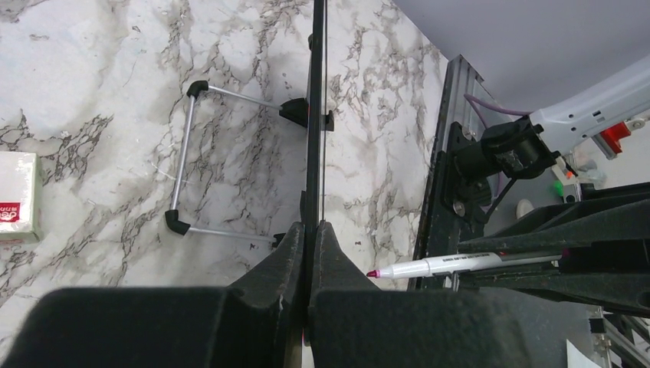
Q: How far should the hand move laterally to line up with the small white box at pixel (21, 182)?
A: Left: 0.189 m.
Q: Along the line the hand is pointing, how far ahead of the fingertips does the small white box lie?
A: 0.058 m.
Q: Which way is the marker, left or right of the gripper jaws?
A: Right.
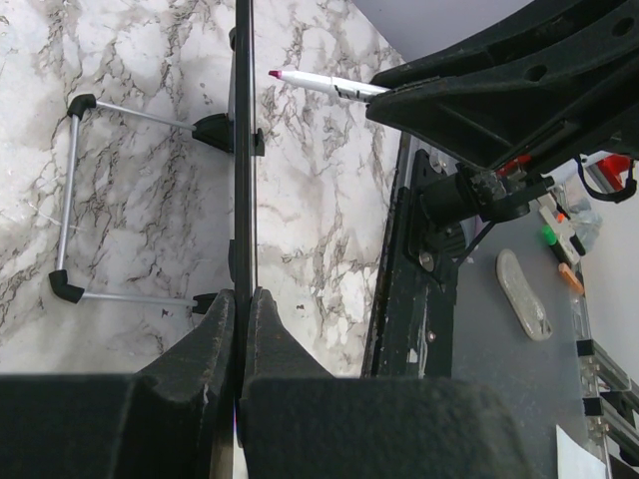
Q: How far should the hand move laterally to line up with the marker at pixel (351, 90)?
A: Right: 0.055 m.
Q: Along the line the hand is pointing, how far ahead of the fingertips does the marker at pixel (351, 90) lie?
A: 0.135 m.
